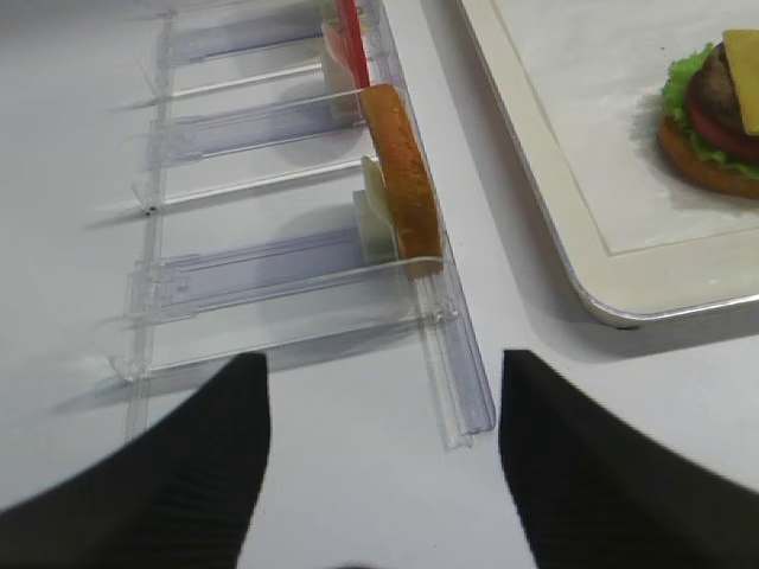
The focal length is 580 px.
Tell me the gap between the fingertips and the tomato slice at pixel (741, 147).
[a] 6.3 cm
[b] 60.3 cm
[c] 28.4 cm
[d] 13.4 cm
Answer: c
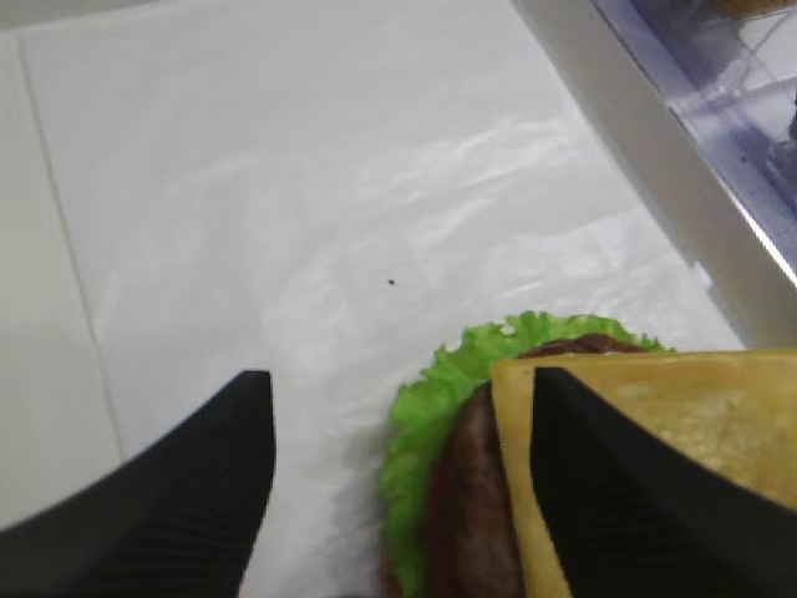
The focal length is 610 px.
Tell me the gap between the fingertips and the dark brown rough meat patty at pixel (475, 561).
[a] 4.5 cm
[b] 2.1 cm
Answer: a
